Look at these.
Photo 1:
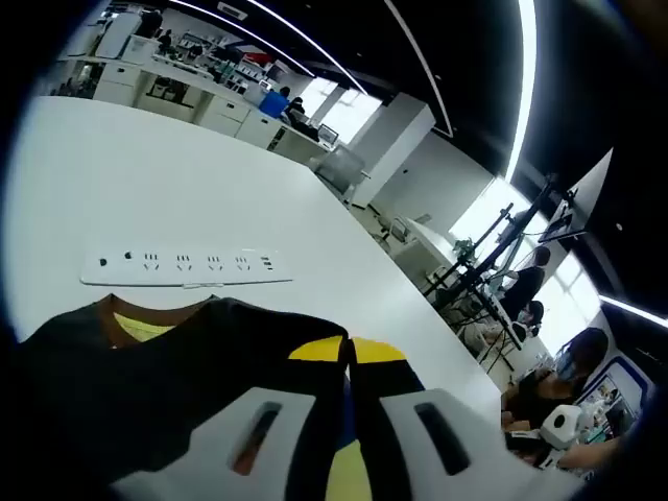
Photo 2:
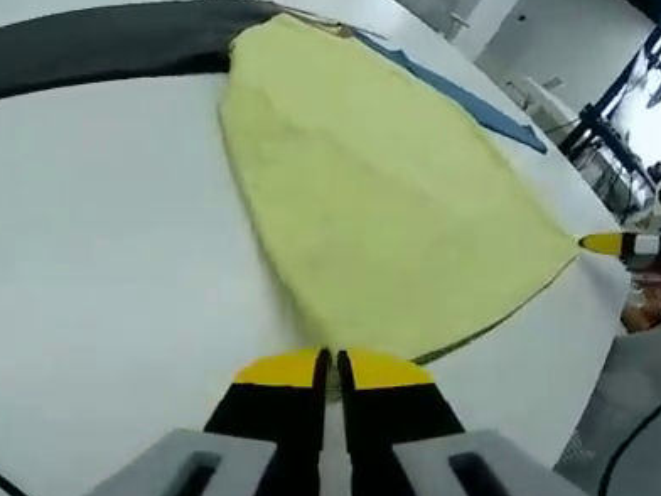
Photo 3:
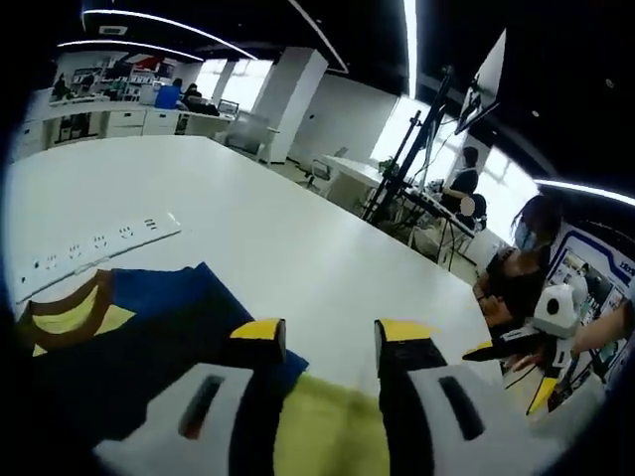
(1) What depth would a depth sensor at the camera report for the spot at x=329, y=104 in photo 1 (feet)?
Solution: approx. 17.4 feet
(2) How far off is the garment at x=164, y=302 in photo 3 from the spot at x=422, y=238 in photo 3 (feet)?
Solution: approx. 5.9 feet
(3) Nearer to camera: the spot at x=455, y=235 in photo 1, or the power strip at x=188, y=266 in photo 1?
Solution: the power strip at x=188, y=266 in photo 1
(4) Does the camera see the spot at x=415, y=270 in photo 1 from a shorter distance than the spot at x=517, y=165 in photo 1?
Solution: yes
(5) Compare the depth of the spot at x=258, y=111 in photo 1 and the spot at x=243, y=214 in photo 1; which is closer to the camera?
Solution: the spot at x=243, y=214 in photo 1
